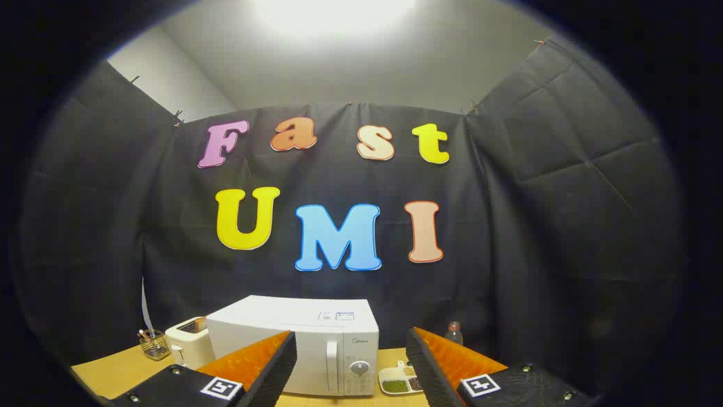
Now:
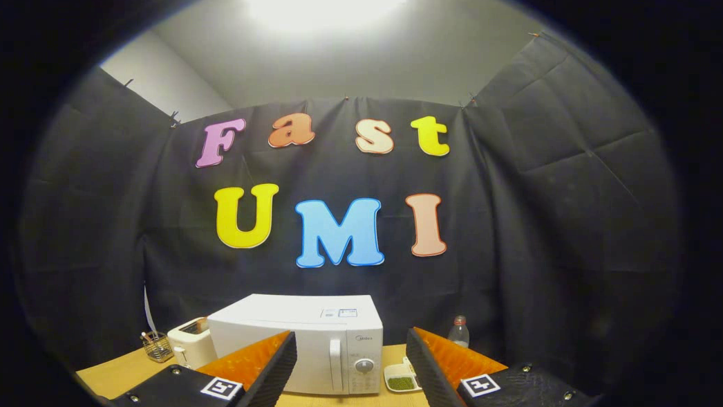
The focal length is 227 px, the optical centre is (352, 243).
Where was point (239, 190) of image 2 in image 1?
[240, 192]
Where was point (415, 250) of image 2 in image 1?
[412, 256]
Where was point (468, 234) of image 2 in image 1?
[465, 241]
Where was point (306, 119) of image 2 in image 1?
[309, 123]
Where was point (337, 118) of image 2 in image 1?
[340, 123]
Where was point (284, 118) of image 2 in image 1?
[287, 122]
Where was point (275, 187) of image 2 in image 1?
[276, 191]
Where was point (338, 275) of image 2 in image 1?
[336, 279]
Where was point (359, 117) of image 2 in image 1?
[361, 123]
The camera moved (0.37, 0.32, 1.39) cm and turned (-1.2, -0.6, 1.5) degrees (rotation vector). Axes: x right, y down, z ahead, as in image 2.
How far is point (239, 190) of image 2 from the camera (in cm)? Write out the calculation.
Match in image 1: (240, 192)
Lens distortion: too large to triangulate
Estimated depth ≈ 89.5 cm
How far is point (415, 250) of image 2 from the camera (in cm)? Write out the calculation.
Match in image 1: (412, 256)
Lens distortion: small
Without the rotation = (412, 256) rotated by (1.2, 0.6, -1.5) degrees = (415, 250)
Disparity in x = 415 - 415 = 0 px, too small to triangulate
Estimated depth ≈ 86.2 cm
